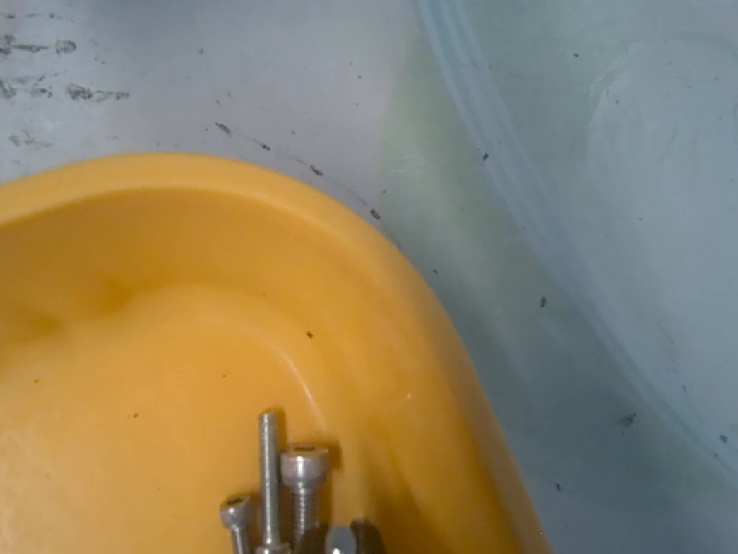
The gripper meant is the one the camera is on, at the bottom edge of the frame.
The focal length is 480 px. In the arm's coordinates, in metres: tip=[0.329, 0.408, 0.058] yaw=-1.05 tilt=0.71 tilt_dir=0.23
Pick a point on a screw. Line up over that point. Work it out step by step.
Screw: pixel (340, 551)
Spot straight below the gripper: (301, 507)
Gap right in the picture ≈ 0.000 m
Gap up in the picture ≈ 0.001 m
Picture right, in the arm's axes = (cos(yaw), sin(yaw)) = (cos(-1.05), sin(-1.05)) = (0.498, -0.867)
Picture up, in the arm's axes = (-sin(yaw), cos(yaw)) = (0.867, 0.498)
Move = gap right * picture right + gap up * picture up = 0.000 * (0.498, -0.867) + 0.001 * (0.867, 0.498) = (0.001, 0.000) m
New position = tip + move = (0.329, 0.408) + (0.001, 0.000) = (0.330, 0.408) m
Distance to move = sqrt(0.001^2 + 0.000^2) = 0.001 m
Lined up to begin with (within 0.02 m)? 0.001 < 0.02, so yes
